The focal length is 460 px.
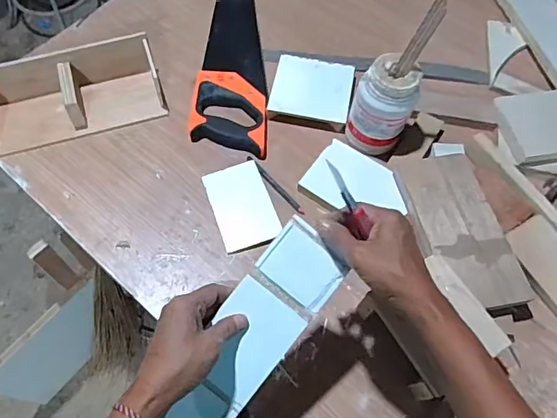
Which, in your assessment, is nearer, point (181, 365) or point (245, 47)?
point (181, 365)

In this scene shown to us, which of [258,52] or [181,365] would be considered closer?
[181,365]

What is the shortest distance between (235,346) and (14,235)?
1.247 meters

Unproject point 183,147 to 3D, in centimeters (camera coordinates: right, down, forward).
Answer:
(-14.4, -9.2, 67.8)

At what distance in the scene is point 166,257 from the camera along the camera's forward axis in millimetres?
597

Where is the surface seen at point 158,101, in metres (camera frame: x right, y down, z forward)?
(-0.187, -0.166, 0.699)

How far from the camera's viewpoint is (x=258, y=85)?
73.6 cm

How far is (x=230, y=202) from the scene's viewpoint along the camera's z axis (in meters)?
0.638

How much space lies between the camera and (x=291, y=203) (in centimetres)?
64.8

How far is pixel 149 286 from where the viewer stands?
1.895ft

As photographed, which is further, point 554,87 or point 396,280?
point 554,87

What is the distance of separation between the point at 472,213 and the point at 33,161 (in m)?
0.608

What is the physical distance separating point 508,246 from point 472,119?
231 millimetres

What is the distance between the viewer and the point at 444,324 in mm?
359

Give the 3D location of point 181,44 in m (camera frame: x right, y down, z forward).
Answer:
(-0.168, -0.281, 0.777)

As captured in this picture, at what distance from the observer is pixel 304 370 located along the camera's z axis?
0.541m

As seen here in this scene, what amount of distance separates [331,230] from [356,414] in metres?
0.238

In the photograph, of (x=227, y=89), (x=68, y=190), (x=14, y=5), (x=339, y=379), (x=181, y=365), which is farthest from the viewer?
(x=14, y=5)

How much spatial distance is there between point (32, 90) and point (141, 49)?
0.185 m

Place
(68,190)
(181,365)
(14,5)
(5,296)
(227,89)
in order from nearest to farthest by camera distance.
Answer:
(181,365), (68,190), (227,89), (5,296), (14,5)

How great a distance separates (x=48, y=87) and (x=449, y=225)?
0.616 meters

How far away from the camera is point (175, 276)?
587 millimetres

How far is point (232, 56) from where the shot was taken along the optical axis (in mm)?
769
